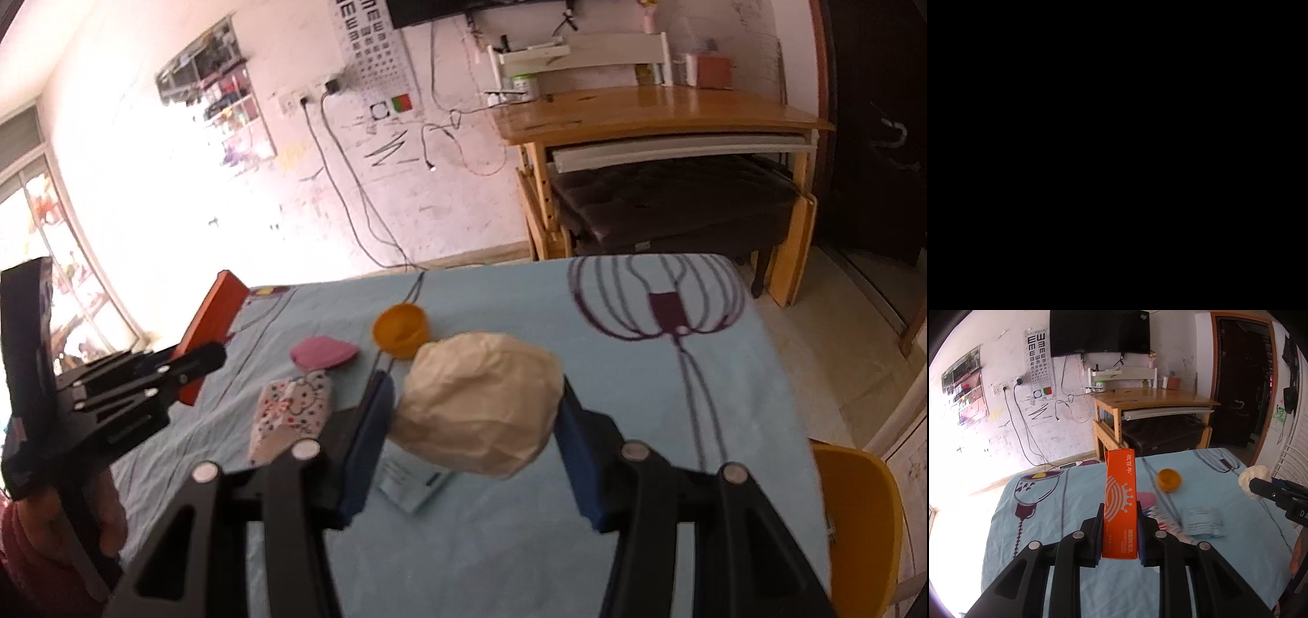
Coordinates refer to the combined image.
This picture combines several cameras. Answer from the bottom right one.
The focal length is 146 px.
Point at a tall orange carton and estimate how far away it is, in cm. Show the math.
Pixel: (1120, 500)
Opposite edges: (1104, 503), (1137, 504)
Size in the image = sqrt((1137 - 1104)**2 + (504 - 503)**2) = 33 px
Actual size ~ 2.4 cm
Distance = focal length * actual size / size in the image = 146 * 2.4 / 33 = 10.6 cm
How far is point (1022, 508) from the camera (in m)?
0.20
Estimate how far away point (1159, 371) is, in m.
1.28
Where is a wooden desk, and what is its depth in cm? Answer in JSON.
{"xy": [1154, 398], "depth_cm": 92.7}
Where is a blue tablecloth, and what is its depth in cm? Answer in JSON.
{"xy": [1070, 500], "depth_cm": 22.2}
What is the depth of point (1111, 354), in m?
1.04
